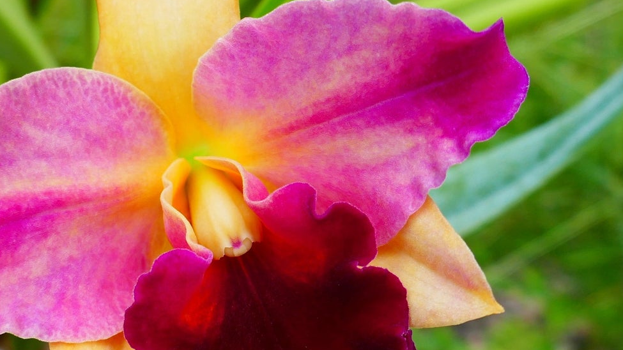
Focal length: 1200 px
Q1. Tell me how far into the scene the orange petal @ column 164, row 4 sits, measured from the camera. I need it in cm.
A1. 21.6 cm

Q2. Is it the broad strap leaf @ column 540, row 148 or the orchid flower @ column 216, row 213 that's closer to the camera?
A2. the orchid flower

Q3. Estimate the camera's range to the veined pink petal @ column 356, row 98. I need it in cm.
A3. 20.5 cm

